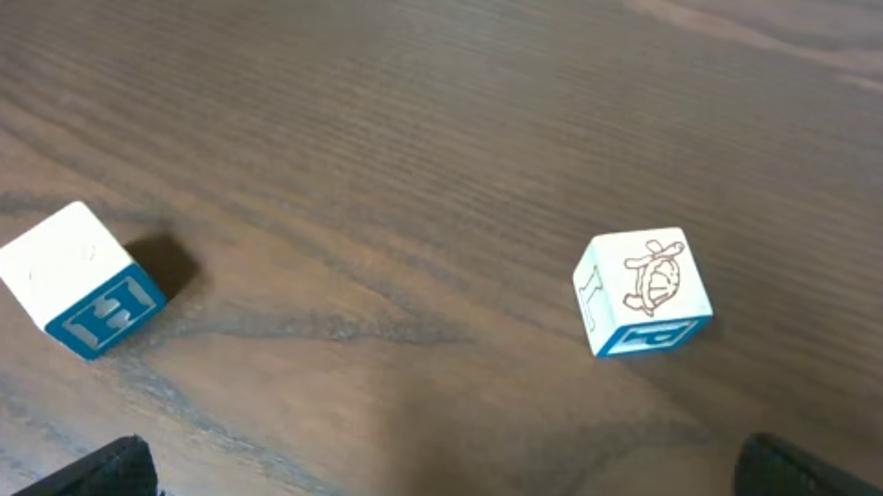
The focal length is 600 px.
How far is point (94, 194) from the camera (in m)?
0.22
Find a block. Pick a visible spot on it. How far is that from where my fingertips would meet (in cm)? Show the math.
Where the fingertips would meet: at (434, 482), depth ≈ 9.5 cm
Block: at (88, 295), depth ≈ 16.7 cm
Forward = object depth − fingertip depth = 16.7 − 9.5 = 7.2 cm
Right of the fingertips ≈ -9.8 cm
Down from the fingertips ≈ -2.6 cm
Straight-line distance = √(forward² + right² + down²) = √(7.2² + (-9.8)² + (-2.6)²) = 12.4 cm
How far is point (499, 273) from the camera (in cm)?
20.7
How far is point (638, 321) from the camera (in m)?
0.17
